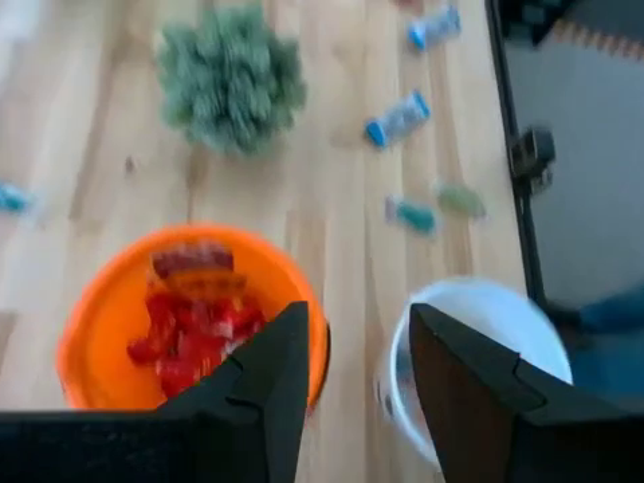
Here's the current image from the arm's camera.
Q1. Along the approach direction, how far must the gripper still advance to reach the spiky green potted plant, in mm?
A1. 310 mm.

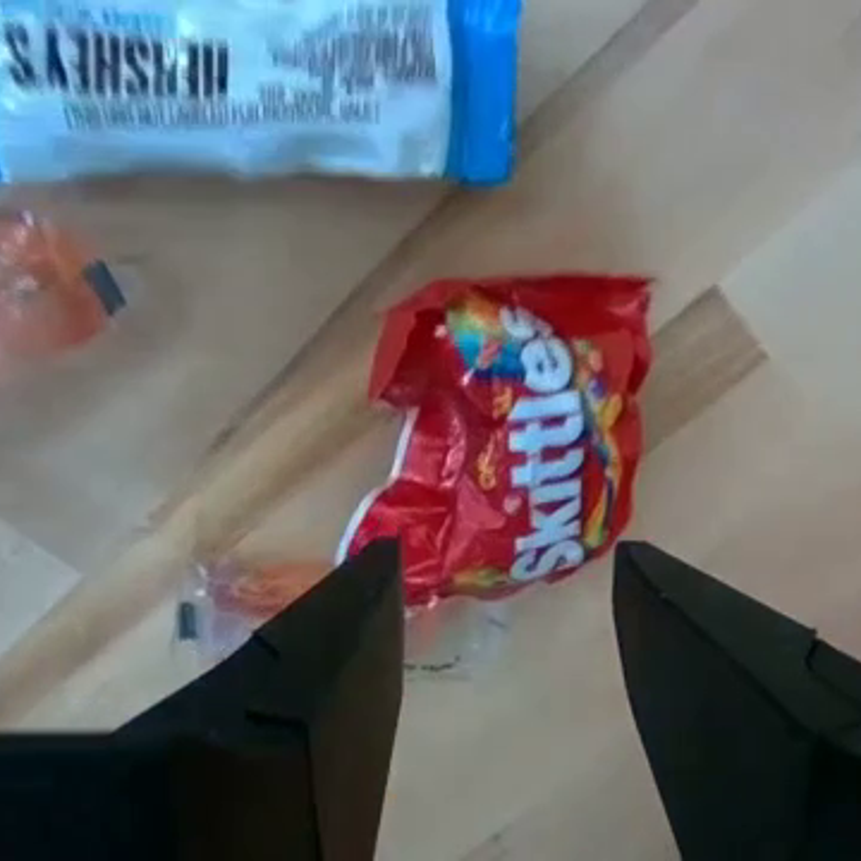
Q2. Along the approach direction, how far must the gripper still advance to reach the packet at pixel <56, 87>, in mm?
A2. 24 mm.

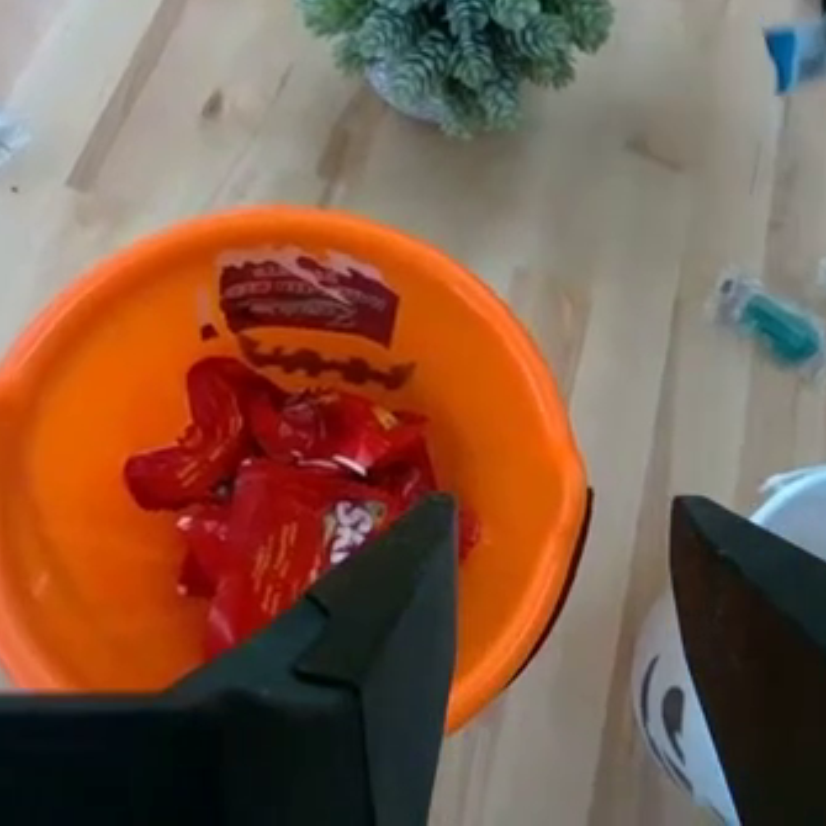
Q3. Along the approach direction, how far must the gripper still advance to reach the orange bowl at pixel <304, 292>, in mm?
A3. 170 mm.

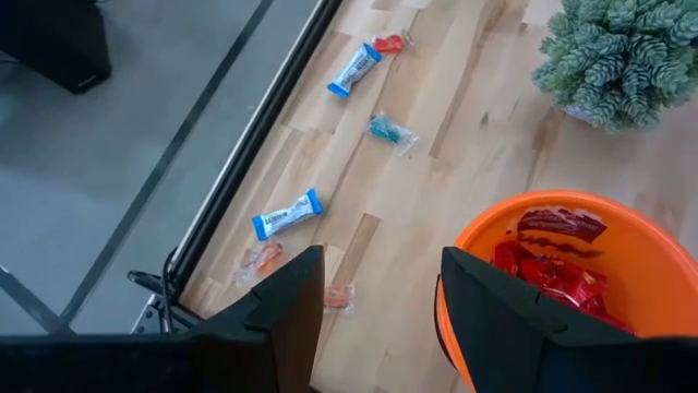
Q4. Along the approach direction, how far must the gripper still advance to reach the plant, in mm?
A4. 226 mm.

